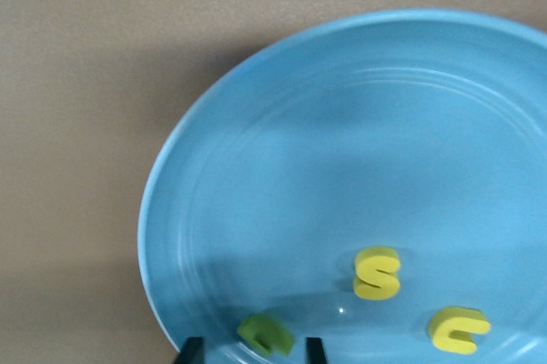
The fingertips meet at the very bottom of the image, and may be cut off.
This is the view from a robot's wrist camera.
Quick sanity check: is the blue plate at (437, 137) closer than 80 millimeters to the end effector tips? Write 1 for yes and 0 for no.
=> 0
